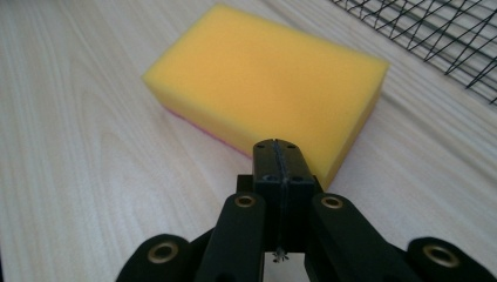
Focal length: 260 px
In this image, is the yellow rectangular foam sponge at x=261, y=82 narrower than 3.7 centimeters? No
